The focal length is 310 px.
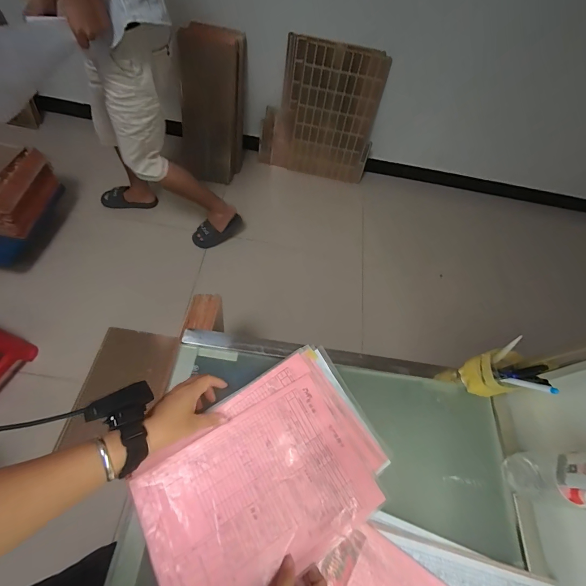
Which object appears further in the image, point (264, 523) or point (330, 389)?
point (330, 389)

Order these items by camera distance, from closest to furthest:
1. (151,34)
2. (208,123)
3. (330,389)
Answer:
(330,389)
(151,34)
(208,123)

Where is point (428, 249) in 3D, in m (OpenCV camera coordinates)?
(0.890, -0.285, 2.026)

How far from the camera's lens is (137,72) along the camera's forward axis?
87.6 cm

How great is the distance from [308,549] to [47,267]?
1607 millimetres

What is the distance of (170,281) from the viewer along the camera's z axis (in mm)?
1577

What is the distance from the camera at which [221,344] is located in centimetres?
55.8

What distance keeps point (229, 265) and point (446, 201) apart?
140.7 centimetres

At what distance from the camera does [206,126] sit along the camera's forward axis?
1758 millimetres

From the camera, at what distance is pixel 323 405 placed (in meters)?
0.508

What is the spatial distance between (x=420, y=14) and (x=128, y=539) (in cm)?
206.5

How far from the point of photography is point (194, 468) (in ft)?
1.458

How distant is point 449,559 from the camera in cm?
43.2

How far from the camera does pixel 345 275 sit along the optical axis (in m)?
2.085

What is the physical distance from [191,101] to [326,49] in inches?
29.39

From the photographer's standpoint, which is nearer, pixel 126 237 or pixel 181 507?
pixel 181 507

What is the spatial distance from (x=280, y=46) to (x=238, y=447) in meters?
1.724

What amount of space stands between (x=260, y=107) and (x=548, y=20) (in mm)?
1436

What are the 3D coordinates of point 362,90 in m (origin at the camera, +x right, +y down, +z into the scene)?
(0.354, -1.028, 1.563)

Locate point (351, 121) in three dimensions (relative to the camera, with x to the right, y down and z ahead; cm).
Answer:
(31.3, -92.8, 166.0)

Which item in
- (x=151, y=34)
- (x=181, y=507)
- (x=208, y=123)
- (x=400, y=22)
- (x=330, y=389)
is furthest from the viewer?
(x=208, y=123)

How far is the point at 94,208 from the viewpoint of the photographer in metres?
1.556

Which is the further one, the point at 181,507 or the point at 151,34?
the point at 151,34
